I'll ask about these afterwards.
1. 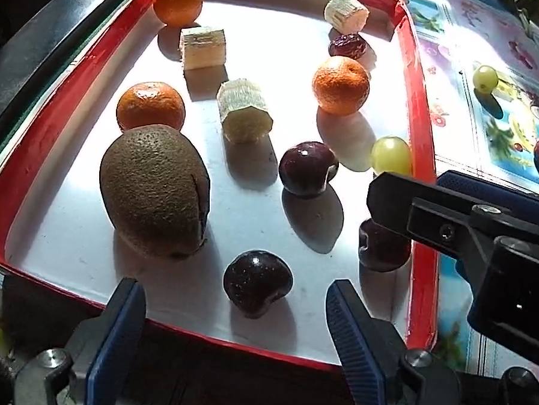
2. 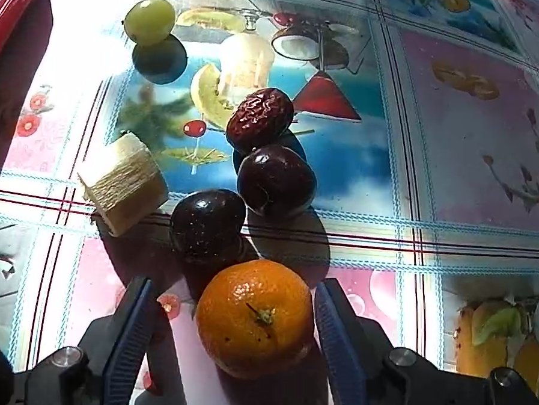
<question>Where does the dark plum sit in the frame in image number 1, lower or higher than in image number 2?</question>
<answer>lower</answer>
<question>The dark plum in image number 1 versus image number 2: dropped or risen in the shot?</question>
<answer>dropped</answer>
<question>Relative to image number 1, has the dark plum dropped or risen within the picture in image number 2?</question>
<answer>risen</answer>
